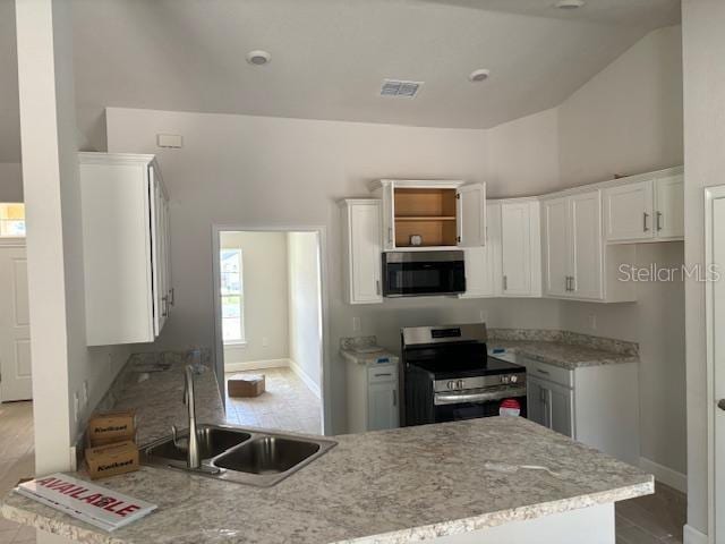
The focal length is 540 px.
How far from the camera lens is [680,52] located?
3650mm

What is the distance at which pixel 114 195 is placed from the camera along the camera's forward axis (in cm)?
250

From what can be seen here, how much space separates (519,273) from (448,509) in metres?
3.41

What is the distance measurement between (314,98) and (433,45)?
3.51 ft

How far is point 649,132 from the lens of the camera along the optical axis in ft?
12.9

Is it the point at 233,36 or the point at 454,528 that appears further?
the point at 233,36

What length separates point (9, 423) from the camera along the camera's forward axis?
5824mm

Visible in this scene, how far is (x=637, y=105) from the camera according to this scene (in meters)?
4.04

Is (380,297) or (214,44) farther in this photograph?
(380,297)

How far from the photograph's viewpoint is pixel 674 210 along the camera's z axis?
341 centimetres

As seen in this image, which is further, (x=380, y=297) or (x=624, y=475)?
(x=380, y=297)

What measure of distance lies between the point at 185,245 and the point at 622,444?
3.75 meters

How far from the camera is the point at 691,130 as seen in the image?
2992 mm

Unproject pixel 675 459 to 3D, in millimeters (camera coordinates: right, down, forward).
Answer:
(2228, 1334, 3820)

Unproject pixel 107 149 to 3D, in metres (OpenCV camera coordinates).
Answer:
(-2.06, -0.99, 4.32)

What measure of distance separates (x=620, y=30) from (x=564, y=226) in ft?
4.78

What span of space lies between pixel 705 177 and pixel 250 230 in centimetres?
326

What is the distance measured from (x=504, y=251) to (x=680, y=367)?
5.32 feet

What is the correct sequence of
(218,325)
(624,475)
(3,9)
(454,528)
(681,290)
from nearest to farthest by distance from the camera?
(454,528), (624,475), (3,9), (681,290), (218,325)

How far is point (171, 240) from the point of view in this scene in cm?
430

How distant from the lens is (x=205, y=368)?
4059 millimetres

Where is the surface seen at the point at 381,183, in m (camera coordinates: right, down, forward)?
(0.15, -0.73, 4.41)

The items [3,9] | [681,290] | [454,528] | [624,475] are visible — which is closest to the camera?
[454,528]
